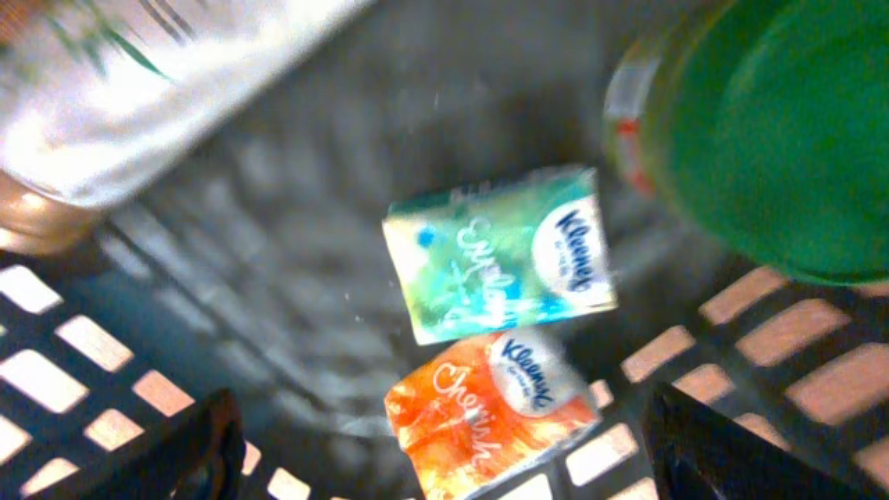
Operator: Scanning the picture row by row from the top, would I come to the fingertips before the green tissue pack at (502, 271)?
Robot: No.
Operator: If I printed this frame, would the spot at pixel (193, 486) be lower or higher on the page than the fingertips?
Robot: In the frame, the spot at pixel (193, 486) appears lower than the fingertips.
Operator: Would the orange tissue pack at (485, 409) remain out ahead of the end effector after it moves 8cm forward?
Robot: no
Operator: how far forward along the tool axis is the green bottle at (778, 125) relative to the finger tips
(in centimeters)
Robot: 1.6cm ahead.
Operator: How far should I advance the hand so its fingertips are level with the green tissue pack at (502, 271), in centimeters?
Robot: About 6.7cm.
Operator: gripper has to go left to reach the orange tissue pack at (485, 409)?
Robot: no
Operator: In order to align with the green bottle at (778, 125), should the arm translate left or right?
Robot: Right, as far as I can tell.
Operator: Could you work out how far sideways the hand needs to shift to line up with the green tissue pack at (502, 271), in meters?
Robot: 0.020m right.
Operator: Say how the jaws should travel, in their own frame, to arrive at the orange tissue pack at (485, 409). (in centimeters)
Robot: Move the gripper 1.6cm right, 5.8cm down and 5.7cm forward.
